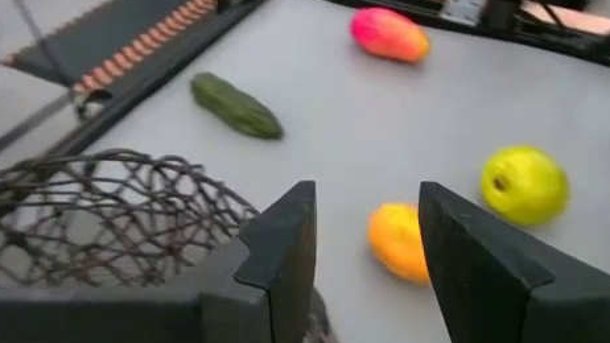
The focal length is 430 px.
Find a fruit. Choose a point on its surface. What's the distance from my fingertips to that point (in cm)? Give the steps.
Where the fingertips would meet: at (366, 203), depth: about 11.0 cm
Fruit: at (524, 178), depth: about 36.4 cm
Forward = object depth - fingertip depth = 36.4 - 11.0 = 25.4 cm
Right of the fingertips: about 15.9 cm
Down from the fingertips: about 2.4 cm
Distance = sqrt(forward^2 + right^2 + down^2) = sqrt(25.4^2 + 15.9^2 + 2.4^2) = 30.1 cm
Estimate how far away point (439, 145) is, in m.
0.47
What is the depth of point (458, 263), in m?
0.08
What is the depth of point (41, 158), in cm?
28.5
